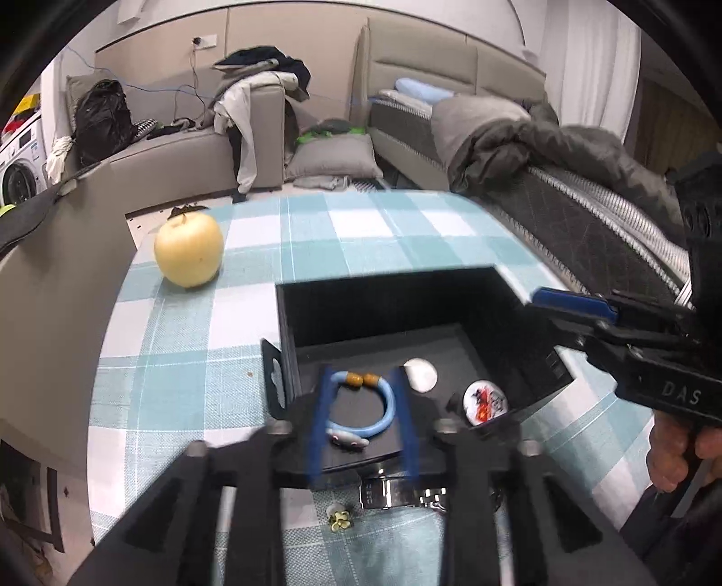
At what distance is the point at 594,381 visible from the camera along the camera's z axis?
22.2 cm

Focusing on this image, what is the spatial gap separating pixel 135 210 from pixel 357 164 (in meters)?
1.151

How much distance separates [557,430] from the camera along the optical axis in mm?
184

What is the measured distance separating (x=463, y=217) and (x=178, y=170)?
1188 millimetres

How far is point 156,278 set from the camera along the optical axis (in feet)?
0.848

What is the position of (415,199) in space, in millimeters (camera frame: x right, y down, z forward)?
(96, -190, 457)

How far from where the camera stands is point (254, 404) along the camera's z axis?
0.184 meters

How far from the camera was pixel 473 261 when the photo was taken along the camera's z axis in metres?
0.343

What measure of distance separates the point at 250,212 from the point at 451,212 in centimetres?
32.5

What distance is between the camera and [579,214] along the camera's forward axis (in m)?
0.479

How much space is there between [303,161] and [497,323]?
133.3 cm

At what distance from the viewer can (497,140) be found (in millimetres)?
596

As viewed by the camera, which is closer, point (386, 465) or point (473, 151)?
point (386, 465)

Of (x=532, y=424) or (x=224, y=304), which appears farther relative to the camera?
(x=224, y=304)

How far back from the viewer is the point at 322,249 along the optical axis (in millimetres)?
322

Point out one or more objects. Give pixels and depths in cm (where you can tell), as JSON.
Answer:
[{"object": "open black box", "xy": [406, 310], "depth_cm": 22.2}, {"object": "light blue bracelet", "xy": [361, 405]}, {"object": "metal watch band", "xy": [401, 493]}, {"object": "yellow apple", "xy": [188, 249], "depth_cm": 21.4}]

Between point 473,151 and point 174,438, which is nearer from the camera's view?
point 174,438

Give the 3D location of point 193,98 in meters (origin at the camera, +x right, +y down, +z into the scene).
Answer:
(-0.947, -1.188, 1.016)
